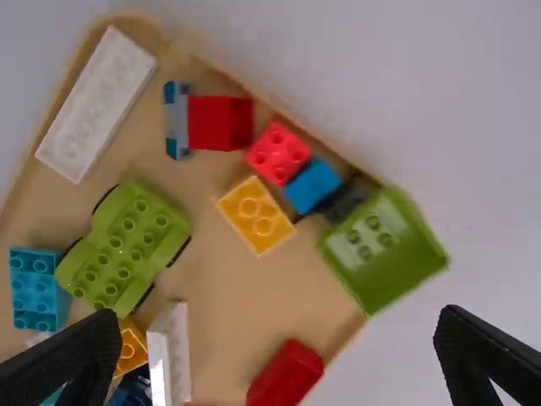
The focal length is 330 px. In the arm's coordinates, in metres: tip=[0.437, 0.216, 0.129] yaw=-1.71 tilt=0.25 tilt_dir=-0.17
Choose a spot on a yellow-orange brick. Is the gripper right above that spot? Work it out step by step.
Yellow-orange brick: at (254, 216)
Going straight down, the gripper lands at: (277, 215)
Error right in the image ≈ -0.016 m
Error up in the image ≈ -0.001 m
Image right, in the arm's axes = (cos(yaw), sin(yaw)) = (cos(-1.71), sin(-1.71)) = (-0.139, -0.990)
Image up, in the arm's axes = (-sin(yaw), cos(yaw)) = (0.990, -0.139)
Move = error right × image right + error up × image up = -0.016 × (-0.139, -0.990) + (-0.001) × (0.990, -0.139) = (0.001, 0.016) m
Target = tip + move = (0.437, 0.216) + (0.001, 0.016) = (0.438, 0.232) m
Distance to move = √(0.001² + 0.016²) = 0.016 m
Lined up (within 0.02 m)? 0.016 < 0.02, so yes
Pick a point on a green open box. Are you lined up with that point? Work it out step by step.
Green open box: at (385, 250)
Going straight down, the gripper lands at: (277, 215)
Error right in the image ≈ 0.071 m
Error up in the image ≈ -0.020 m
Image right, in the arm's axes = (cos(yaw), sin(yaw)) = (cos(-1.71), sin(-1.71)) = (-0.139, -0.990)
Image up, in the arm's axes = (-sin(yaw), cos(yaw)) = (0.990, -0.139)
Move = error right × image right + error up × image up = 0.071 × (-0.139, -0.990) + (-0.020) × (0.990, -0.139) = (-0.030, -0.068) m
Target = tip + move = (0.437, 0.216) + (-0.030, -0.068) = (0.407, 0.148) m
Distance to move = √((-0.030)² + (-0.068)²) = 0.074 m
Lined up (within 0.02 m)? 0.074 ≥ 0.02, so no
